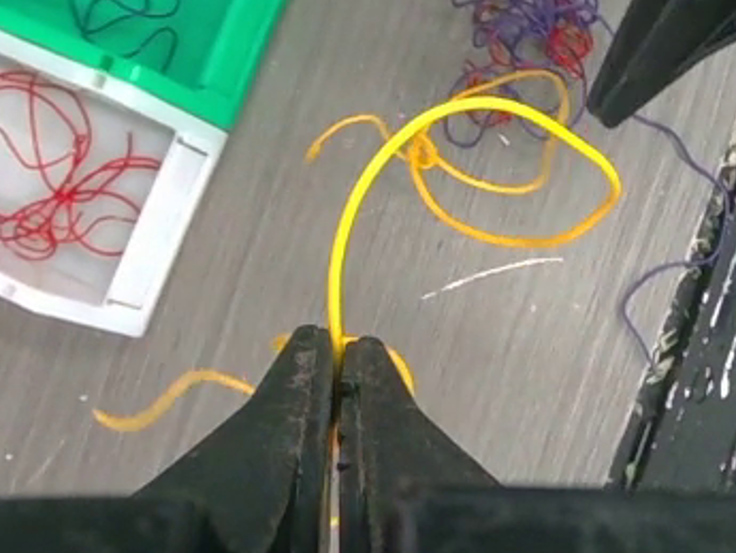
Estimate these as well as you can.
I'm checking: the point at (x=60, y=20) further than 20 cm from the camera?
1) No 2) Yes
=> 2) Yes
The point at (x=656, y=483): less than 30 cm from camera?
1) Yes 2) No
=> 2) No
Say the depth of the point at (x=80, y=359).
1) 113.7 cm 2) 52.7 cm 3) 245.5 cm 4) 530.1 cm
=> 2) 52.7 cm
Report the point-to-point distance between the point at (x=80, y=359) and the point at (x=58, y=327).
1) 4.9 cm 2) 2.2 cm 3) 1.0 cm
=> 2) 2.2 cm
From this vantage point, how far off is the point at (x=11, y=156)?
1) 30.6 cm 2) 52.6 cm
=> 2) 52.6 cm
At what distance from the camera does the point at (x=263, y=7) appear?
1) 48.6 cm 2) 27.0 cm 3) 158.2 cm 4) 87.7 cm
=> 1) 48.6 cm
